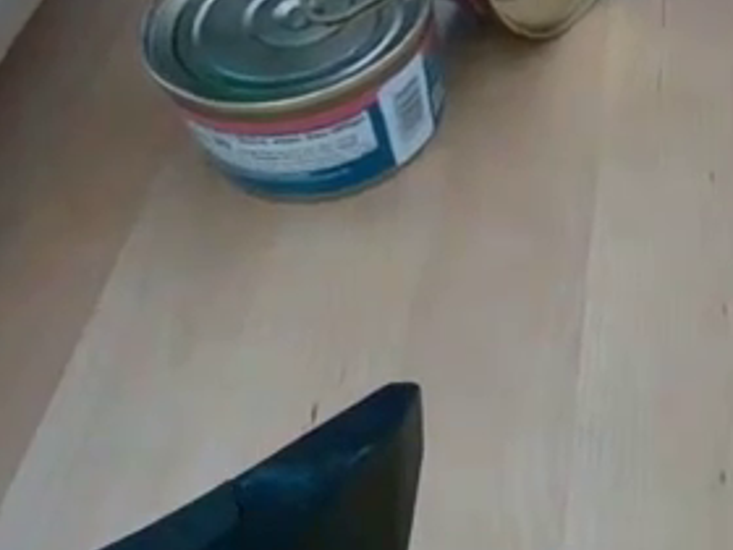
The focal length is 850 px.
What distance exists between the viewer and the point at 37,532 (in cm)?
21.6

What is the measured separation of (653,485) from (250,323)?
11.3 cm

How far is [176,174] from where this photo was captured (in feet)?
0.903

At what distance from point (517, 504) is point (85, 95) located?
0.206 metres

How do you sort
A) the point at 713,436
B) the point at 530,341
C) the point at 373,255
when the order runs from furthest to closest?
the point at 373,255 → the point at 530,341 → the point at 713,436

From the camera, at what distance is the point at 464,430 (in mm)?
201

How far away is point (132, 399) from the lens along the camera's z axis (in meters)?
0.231

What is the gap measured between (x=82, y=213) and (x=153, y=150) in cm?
2.9

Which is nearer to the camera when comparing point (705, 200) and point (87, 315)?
point (705, 200)

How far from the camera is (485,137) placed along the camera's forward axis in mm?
254

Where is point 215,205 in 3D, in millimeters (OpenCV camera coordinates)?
(-43, -20, 263)

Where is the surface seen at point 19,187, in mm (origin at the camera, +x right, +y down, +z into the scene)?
(-105, -27, 288)

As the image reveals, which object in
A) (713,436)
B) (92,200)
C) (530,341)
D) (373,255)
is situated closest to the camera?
(713,436)

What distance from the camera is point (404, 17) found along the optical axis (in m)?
0.236

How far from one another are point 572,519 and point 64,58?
0.790 ft

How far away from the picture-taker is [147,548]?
0.223 ft

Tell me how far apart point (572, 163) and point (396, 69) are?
0.184ft

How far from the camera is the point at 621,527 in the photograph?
0.583 feet

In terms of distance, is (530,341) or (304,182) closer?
(530,341)

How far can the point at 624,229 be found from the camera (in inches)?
8.75

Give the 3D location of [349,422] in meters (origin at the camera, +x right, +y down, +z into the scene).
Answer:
(-0.001, 0.016, 0.093)

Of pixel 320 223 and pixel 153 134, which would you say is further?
pixel 153 134

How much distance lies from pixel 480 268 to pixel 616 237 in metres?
0.038
